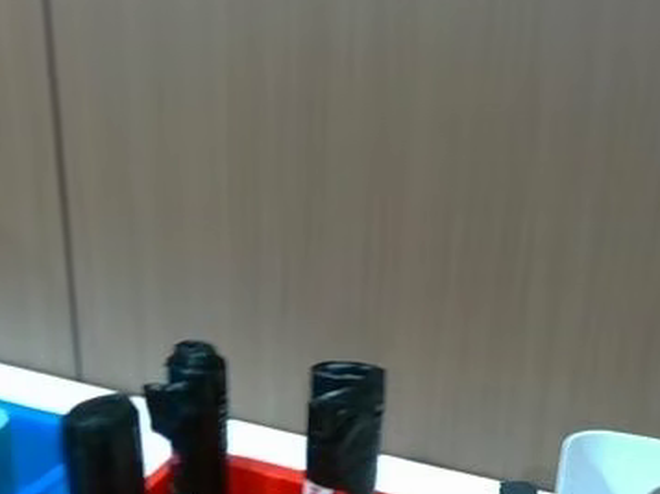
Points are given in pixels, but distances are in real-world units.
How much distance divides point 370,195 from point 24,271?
38.4cm

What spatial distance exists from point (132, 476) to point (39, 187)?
423 mm

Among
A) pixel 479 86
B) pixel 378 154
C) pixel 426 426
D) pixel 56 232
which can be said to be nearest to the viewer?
pixel 479 86

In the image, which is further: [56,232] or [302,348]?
[56,232]

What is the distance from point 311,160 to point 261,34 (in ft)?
0.35

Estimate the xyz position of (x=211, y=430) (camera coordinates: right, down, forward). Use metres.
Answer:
(-0.074, 0.115, 0.453)

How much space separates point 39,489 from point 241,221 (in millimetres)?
277

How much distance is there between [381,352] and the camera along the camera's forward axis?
2.045 ft

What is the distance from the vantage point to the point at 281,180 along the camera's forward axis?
0.62m

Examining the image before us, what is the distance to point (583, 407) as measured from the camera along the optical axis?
1.871 ft

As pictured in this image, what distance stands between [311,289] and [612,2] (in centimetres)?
31.9

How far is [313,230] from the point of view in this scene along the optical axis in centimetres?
61.8

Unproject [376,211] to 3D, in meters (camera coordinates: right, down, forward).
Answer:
(0.038, -0.028, 0.594)

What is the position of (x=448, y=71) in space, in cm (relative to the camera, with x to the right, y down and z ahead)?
(8.8, -12.9, 54.6)

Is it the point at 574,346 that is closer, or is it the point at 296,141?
the point at 574,346

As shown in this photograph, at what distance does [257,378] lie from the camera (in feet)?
2.22

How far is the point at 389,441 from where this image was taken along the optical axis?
0.64 meters

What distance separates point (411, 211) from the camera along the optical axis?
583 mm

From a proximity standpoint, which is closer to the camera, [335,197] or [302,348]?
[335,197]

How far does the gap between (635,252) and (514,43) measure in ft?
0.57

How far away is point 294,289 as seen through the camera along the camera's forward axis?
639mm

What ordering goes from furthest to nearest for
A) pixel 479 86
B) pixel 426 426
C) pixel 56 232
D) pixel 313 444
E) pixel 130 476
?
pixel 56 232 → pixel 426 426 → pixel 479 86 → pixel 313 444 → pixel 130 476

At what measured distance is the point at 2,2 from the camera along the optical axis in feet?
2.20
